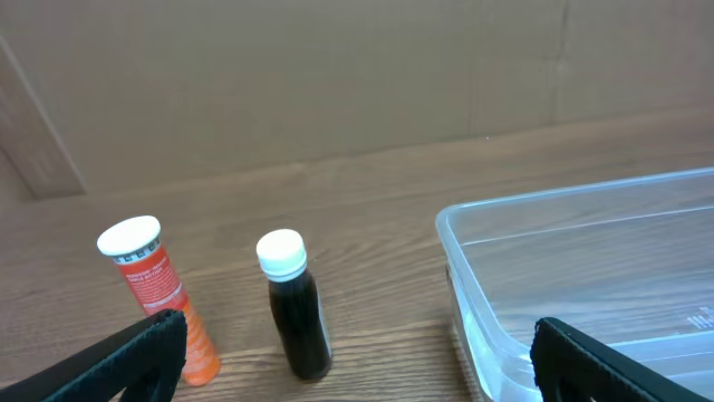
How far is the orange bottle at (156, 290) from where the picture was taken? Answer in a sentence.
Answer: Looking through the camera, the orange bottle at (156, 290) is about 22.4 centimeters away.
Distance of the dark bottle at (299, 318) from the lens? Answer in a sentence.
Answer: The estimated depth of the dark bottle at (299, 318) from the camera is 23.3 centimeters.
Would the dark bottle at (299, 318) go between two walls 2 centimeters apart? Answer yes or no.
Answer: No.
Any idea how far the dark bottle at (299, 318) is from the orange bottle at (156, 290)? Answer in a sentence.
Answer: The distance separating the dark bottle at (299, 318) and the orange bottle at (156, 290) is roughly 9.0 centimeters.
